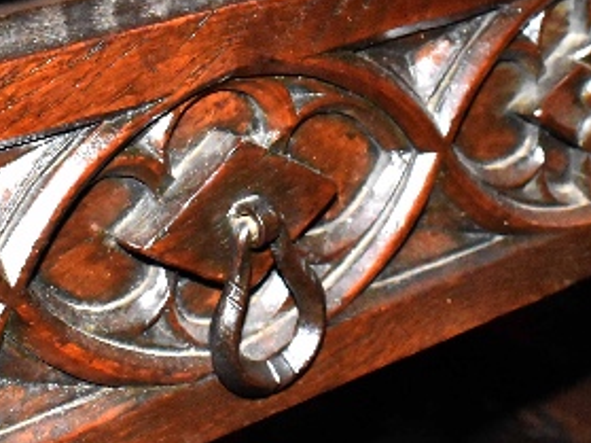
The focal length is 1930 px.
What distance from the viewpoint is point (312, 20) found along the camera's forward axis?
73cm

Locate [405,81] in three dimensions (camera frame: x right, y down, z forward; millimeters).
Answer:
(45, -58, 790)

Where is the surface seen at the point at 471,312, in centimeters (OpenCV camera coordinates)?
(8, 4, 85)

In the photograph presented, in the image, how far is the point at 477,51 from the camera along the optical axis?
800 mm

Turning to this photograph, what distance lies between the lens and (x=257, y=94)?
0.73 metres

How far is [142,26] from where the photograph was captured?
26.6 inches

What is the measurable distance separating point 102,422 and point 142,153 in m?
0.11

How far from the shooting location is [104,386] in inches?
28.9

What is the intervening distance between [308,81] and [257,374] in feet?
0.38

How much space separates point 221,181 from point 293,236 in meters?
0.05

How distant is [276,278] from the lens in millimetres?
788

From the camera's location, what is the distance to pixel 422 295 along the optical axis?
2.72 ft

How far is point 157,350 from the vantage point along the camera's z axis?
0.74 metres

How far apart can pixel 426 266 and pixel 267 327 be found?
0.09 metres

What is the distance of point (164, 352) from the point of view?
2.44 ft

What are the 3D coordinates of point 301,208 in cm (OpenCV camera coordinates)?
(0, -1, 76)

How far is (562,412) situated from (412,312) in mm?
946

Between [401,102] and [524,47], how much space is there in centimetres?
8
